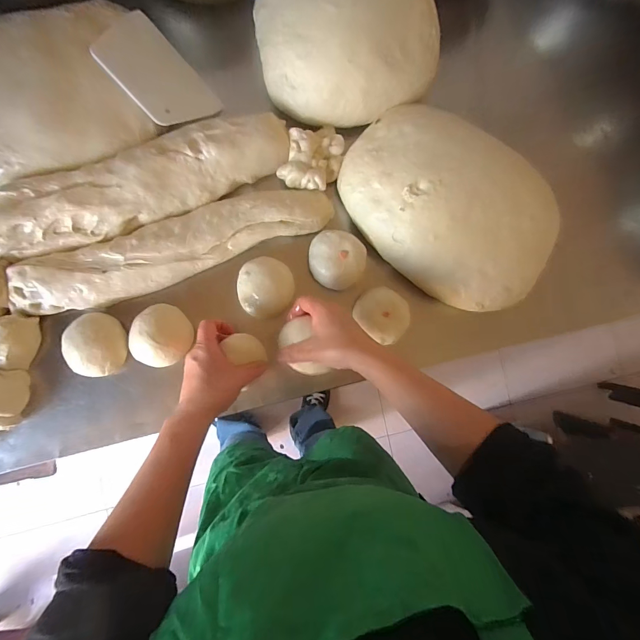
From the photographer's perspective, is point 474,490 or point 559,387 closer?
point 474,490

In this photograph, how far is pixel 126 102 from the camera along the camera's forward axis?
0.465 metres

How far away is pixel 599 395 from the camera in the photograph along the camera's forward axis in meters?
1.376

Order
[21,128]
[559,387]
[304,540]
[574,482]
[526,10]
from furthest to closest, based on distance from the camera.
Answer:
1. [559,387]
2. [526,10]
3. [21,128]
4. [574,482]
5. [304,540]

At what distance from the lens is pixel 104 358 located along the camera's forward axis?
0.452 m

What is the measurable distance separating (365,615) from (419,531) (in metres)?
0.073

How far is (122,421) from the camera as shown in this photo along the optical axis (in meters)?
0.489

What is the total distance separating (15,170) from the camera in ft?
1.457

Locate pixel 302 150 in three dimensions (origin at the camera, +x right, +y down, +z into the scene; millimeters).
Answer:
(-24, -234, 497)

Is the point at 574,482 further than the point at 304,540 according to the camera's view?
Yes

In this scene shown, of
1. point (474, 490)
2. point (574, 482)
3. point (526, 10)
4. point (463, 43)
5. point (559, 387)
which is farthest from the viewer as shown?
point (559, 387)

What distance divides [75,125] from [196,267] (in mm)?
227

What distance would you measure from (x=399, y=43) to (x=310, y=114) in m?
0.144

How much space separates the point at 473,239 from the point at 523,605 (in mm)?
386

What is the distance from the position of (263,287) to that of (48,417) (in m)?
0.339

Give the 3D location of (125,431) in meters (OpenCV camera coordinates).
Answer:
(-0.269, 0.155, 0.491)

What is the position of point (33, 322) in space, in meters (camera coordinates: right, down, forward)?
(-0.376, 0.004, 0.467)

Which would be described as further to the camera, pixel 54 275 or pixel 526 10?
pixel 526 10

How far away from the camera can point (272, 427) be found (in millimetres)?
1333

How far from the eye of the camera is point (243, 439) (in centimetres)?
76.8

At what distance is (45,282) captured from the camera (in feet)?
1.453

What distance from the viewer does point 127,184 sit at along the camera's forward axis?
0.456m

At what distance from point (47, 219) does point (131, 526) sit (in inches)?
14.60
